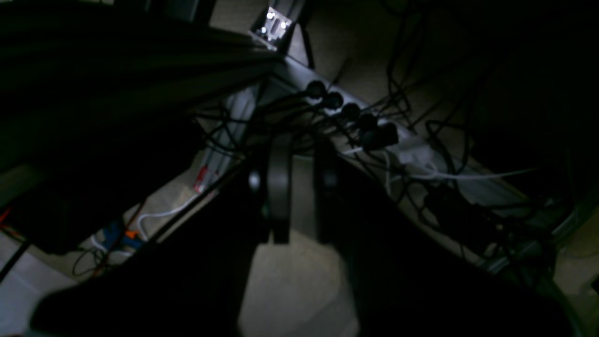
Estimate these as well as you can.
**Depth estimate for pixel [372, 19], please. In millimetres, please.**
Pixel [372, 19] sits 505 mm from the camera.

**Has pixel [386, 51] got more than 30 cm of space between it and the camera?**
Yep

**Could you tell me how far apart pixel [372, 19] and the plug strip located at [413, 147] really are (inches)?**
Measured point to point, pixel [372, 19] and the plug strip located at [413, 147] are 10.5 in apart.

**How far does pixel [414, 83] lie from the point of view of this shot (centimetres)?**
The estimated depth of pixel [414, 83] from the camera is 52.6 cm.

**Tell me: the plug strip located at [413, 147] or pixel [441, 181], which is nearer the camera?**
Measured from the camera, the closer of the plug strip located at [413, 147] and pixel [441, 181] is the plug strip located at [413, 147].

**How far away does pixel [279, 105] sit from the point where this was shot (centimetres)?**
The distance between the lens and pixel [279, 105] is 57.9 cm.

